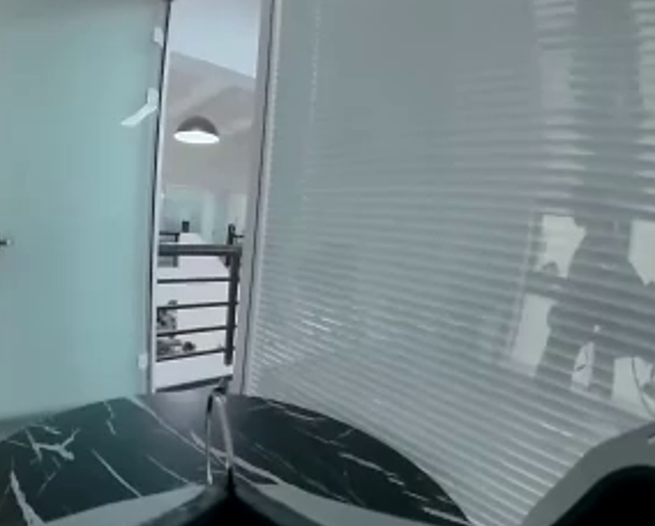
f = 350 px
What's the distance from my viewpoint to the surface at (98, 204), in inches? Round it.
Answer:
57 inches from the camera.
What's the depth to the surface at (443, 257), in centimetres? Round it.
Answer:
Maybe 68 centimetres.
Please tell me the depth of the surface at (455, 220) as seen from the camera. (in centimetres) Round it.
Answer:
Roughly 66 centimetres.
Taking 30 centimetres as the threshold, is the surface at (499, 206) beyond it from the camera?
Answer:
yes
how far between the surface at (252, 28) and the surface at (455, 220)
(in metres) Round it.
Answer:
Straight line: 2.21 metres.
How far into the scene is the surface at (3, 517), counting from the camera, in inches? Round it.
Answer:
Close to 10 inches.
